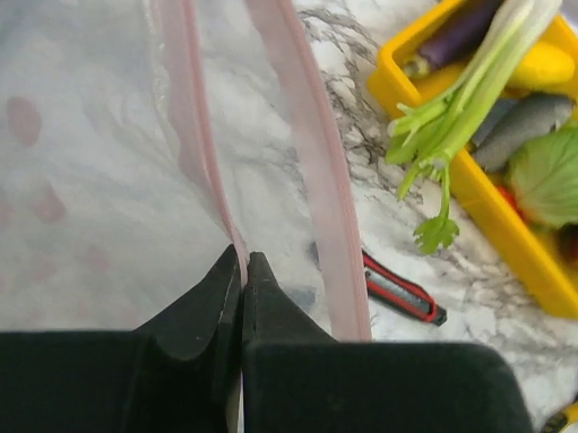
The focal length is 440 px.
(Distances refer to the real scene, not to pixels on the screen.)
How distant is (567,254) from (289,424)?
58.2cm

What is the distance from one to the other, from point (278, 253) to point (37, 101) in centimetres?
26.4

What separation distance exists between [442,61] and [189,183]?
1.008ft

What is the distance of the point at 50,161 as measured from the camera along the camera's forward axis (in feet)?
1.242

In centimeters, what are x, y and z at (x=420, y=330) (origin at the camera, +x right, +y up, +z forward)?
(13.5, -11.8, 46.7)

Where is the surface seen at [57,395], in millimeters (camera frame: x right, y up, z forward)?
(-16, -12, 29)

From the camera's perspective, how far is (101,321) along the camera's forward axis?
370 mm

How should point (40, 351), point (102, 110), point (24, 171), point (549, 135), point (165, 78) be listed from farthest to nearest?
point (549, 135), point (165, 78), point (102, 110), point (24, 171), point (40, 351)

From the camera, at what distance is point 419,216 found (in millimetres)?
491

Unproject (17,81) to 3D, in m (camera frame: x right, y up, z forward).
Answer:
(-0.246, 0.122, 0.382)

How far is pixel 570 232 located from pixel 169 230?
43.9 cm

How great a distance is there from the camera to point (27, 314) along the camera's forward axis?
0.353m

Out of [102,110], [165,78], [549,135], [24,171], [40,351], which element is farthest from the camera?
[549,135]

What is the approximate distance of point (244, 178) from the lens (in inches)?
17.08

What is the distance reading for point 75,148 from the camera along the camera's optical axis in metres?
0.388

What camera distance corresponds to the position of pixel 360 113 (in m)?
0.489

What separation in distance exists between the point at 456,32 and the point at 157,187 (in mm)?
372

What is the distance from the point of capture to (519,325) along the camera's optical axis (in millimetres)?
509

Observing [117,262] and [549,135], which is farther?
[549,135]

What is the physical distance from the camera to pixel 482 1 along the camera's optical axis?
51.9 centimetres

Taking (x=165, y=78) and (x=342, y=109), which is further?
(x=342, y=109)

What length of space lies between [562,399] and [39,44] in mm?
659

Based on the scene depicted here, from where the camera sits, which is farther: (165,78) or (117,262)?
(165,78)
